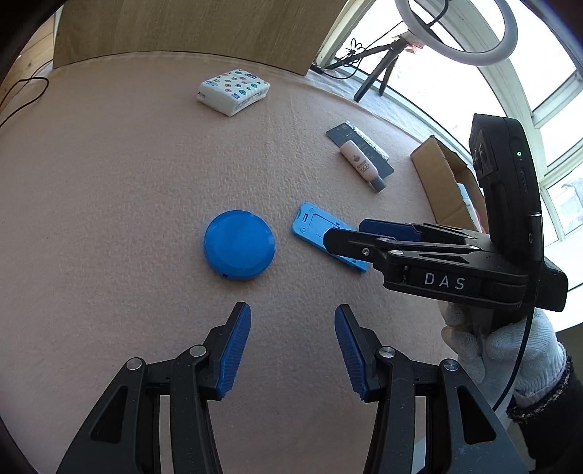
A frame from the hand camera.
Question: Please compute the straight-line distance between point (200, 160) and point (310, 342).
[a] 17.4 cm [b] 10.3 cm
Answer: a

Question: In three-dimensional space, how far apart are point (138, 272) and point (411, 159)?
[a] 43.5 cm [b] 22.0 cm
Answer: a

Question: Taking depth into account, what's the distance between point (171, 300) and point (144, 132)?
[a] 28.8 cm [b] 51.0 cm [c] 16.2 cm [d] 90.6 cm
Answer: c

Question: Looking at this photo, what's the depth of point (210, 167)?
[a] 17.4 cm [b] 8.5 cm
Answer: a

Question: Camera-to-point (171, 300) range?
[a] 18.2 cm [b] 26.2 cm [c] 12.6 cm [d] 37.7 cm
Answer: c

